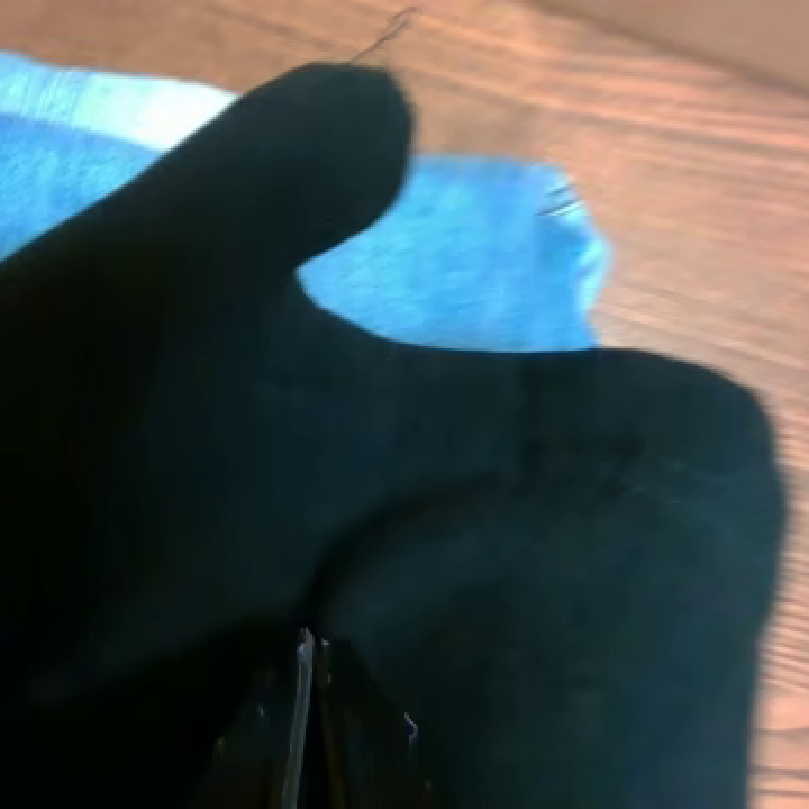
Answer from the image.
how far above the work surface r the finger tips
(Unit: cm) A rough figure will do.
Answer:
The tool tip's height over the work surface is 20 cm.
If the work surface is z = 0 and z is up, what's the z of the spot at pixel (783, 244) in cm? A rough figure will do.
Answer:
Measured up from the work surface, the spot at pixel (783, 244) is at 0 cm.
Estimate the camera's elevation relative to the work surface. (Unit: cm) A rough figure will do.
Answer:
The camera is 30 cm above the work surface.
